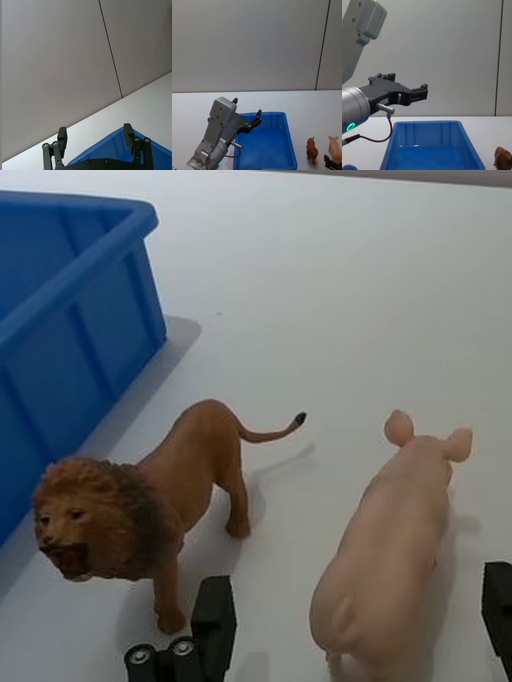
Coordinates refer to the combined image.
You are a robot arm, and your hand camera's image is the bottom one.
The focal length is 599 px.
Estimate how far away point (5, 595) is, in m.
0.21
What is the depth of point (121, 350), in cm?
28.8
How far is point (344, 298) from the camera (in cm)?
35.7
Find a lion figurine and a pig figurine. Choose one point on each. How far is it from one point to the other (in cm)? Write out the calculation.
Lion figurine: pixel (149, 504), depth ≈ 16.9 cm
Pig figurine: pixel (391, 526), depth ≈ 17.8 cm
Gap across the image ≈ 7.0 cm
Depth gap = 17.8 - 16.9 = 0.9 cm
Straight-line distance = sqrt(gap across the image^2 + depth gap^2) = sqrt(7.0^2 + 0.9^2) = 7.1 cm
